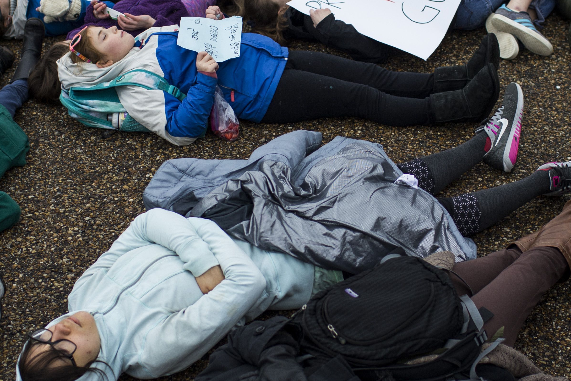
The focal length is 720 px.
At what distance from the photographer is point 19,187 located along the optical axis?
3937 millimetres

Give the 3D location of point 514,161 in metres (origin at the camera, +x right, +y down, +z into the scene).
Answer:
(1.20, -0.15, 3.70)

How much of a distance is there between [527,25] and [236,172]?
2.00 metres

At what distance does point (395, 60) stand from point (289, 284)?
187cm

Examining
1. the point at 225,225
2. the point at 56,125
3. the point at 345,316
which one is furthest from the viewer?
the point at 56,125

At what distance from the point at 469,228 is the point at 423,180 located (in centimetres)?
32

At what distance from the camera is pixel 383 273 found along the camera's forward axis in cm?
278

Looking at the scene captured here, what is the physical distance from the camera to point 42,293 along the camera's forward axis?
3.40 m

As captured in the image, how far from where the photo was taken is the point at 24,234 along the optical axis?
12.1 feet

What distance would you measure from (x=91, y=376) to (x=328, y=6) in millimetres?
2518

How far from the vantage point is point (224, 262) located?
9.80ft

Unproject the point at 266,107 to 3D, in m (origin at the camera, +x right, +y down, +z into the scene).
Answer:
(-0.10, -0.46, 4.01)

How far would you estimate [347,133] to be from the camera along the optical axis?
3.99 m

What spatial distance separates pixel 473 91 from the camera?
3.72 meters

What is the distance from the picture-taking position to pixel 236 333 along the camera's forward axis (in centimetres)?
285

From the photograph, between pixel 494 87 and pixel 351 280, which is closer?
pixel 351 280

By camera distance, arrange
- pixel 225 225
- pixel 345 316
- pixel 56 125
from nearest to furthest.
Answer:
pixel 345 316 → pixel 225 225 → pixel 56 125

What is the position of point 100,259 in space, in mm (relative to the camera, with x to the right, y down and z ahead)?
(-789, 286, 3222)

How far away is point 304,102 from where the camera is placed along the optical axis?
3982 mm

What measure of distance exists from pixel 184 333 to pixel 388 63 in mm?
2228

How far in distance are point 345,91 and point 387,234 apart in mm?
1104

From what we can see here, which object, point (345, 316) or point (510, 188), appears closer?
point (345, 316)

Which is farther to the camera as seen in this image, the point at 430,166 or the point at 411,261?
the point at 430,166
